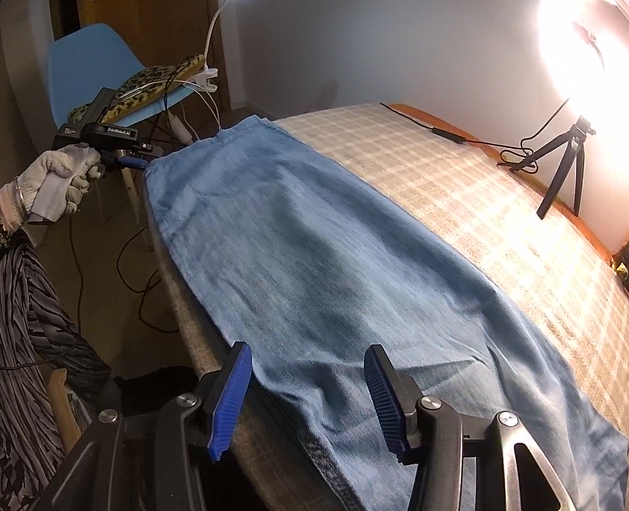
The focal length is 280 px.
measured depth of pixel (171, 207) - 287 mm
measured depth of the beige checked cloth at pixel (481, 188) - 342 mm
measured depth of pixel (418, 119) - 519 mm
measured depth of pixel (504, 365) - 171 mm
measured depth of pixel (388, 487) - 119 mm
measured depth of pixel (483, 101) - 430 mm
